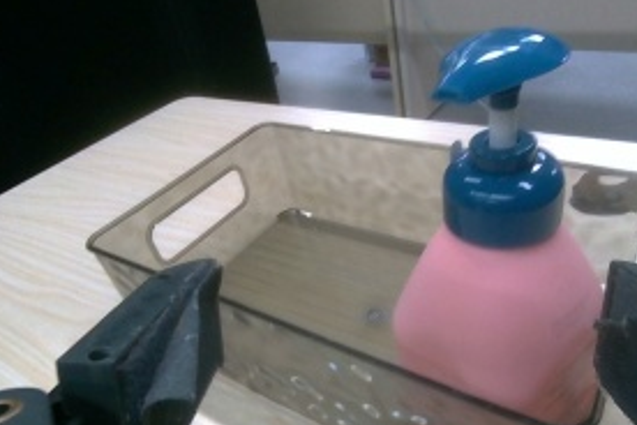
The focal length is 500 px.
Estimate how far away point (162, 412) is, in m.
0.07
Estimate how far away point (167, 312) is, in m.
0.08
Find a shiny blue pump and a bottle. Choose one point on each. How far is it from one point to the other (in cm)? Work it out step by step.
Shiny blue pump: at (504, 176), depth ≈ 14.8 cm
Bottle: at (497, 312), depth ≈ 15.7 cm
Gap across the image ≈ 4.1 cm
Depth gap = 15.7 - 14.8 = 0.9 cm
Straight-line distance = √(gap across the image² + depth gap²) = √(4.1² + 0.9²) = 4.2 cm
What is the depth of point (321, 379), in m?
0.21
